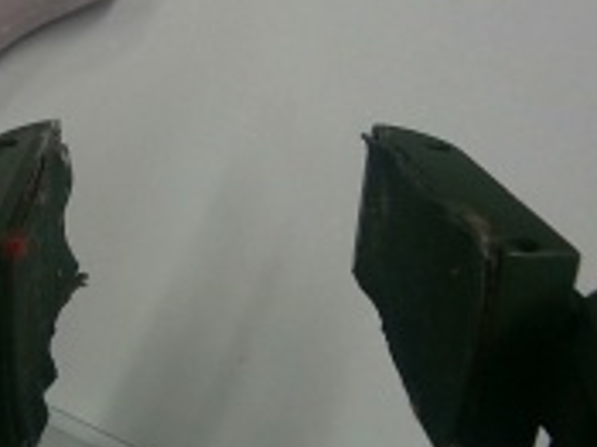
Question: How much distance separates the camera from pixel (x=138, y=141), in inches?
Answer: Pixel (x=138, y=141) sits about 7.1in away.

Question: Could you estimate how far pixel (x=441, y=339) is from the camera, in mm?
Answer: 87mm from the camera.

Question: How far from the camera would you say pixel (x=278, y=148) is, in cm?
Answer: That's 18.7cm.

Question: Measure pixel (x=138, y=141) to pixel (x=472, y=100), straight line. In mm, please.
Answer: Looks like 87mm.

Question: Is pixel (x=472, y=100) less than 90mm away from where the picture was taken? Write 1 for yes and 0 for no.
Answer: 0

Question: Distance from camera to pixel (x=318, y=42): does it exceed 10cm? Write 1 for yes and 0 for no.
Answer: 1

